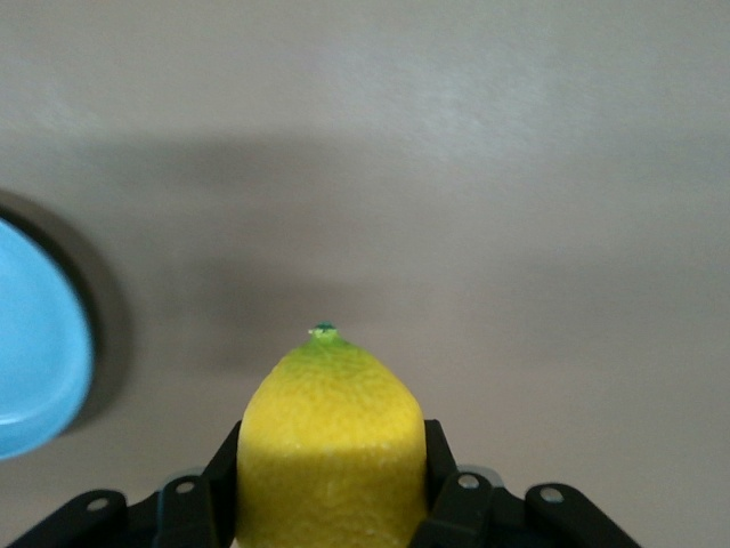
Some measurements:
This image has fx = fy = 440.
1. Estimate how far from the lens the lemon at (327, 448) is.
0.109 m.
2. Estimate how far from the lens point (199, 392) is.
0.335 m.
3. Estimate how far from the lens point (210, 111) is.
0.276 m.
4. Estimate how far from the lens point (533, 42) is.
0.271 m.
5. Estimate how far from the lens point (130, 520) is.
0.106 m.
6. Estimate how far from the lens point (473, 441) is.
0.357 m.
